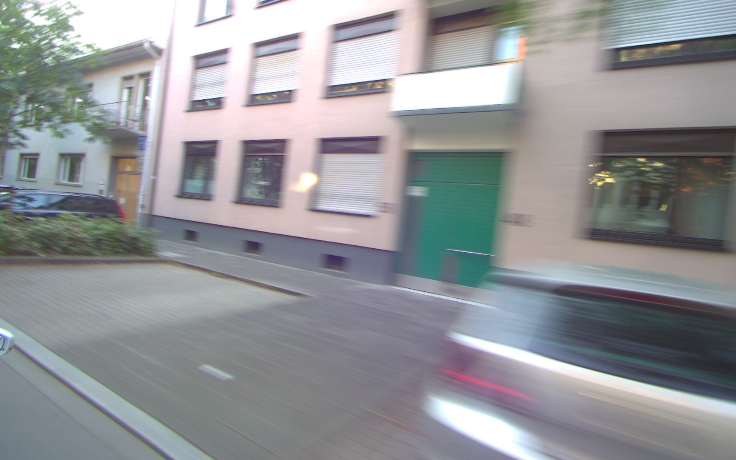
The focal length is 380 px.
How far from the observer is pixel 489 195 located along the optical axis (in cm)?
827

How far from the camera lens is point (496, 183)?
819cm

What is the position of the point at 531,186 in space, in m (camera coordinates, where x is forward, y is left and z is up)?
(7.51, -3.22, 1.03)

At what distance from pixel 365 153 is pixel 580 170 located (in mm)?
4963

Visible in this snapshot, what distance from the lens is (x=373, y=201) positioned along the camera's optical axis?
9.61 m

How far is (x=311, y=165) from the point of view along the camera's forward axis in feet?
34.6

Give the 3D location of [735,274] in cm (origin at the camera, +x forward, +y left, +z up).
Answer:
(594, -574, -52)

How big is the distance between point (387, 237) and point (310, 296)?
2.64 metres

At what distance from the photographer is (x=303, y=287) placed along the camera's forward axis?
8.08m

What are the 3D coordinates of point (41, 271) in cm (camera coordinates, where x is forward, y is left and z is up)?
(718, 623, -57)

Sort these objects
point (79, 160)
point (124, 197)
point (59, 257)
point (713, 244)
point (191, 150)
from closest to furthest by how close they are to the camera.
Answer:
1. point (713, 244)
2. point (59, 257)
3. point (191, 150)
4. point (124, 197)
5. point (79, 160)

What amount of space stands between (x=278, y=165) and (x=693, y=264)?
39.1 ft

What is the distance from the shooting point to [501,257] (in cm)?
776

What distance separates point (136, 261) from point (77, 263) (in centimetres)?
124

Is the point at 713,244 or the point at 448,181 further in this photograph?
the point at 448,181

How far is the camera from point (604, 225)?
7351mm

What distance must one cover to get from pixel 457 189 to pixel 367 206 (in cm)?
233

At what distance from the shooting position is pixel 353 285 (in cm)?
894

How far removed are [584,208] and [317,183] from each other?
6.57 m

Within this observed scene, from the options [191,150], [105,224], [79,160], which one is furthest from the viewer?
[79,160]

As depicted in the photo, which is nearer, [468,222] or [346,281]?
[468,222]

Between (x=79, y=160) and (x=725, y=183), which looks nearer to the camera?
(x=725, y=183)

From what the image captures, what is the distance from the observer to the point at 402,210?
934 cm
